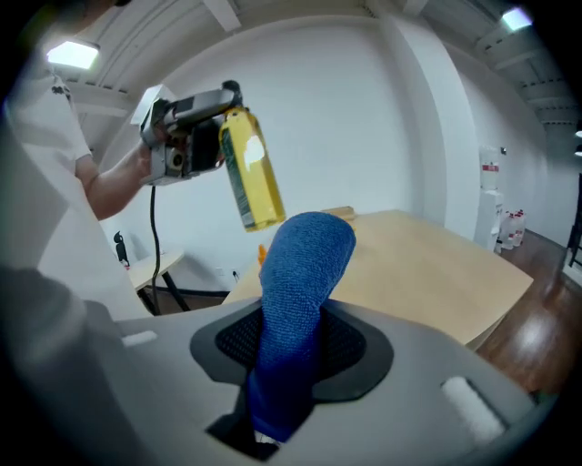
<question>Please tell me the depth of the bottle at pixel (x=250, y=178) as seen from the camera.
[a] 14 cm
[b] 6 cm
[c] 9 cm
[d] 21 cm</question>
<answer>[a] 14 cm</answer>
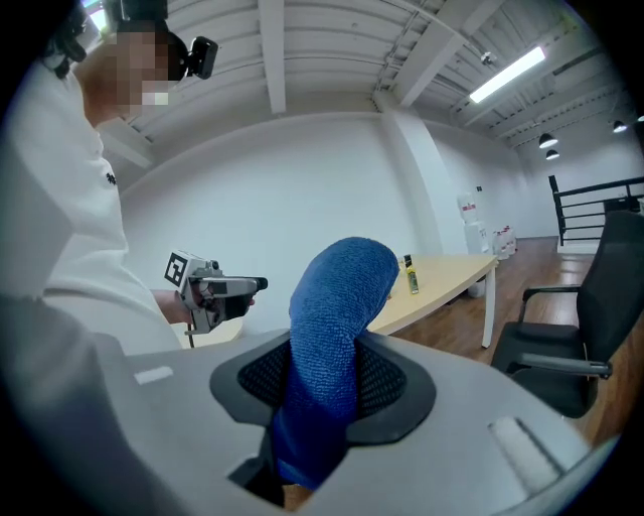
<question>Please tell me the depth of the point at (x=377, y=323) as seen from the camera.
[a] 18 cm
[b] 27 cm
[c] 39 cm
[d] 56 cm</question>
<answer>[d] 56 cm</answer>
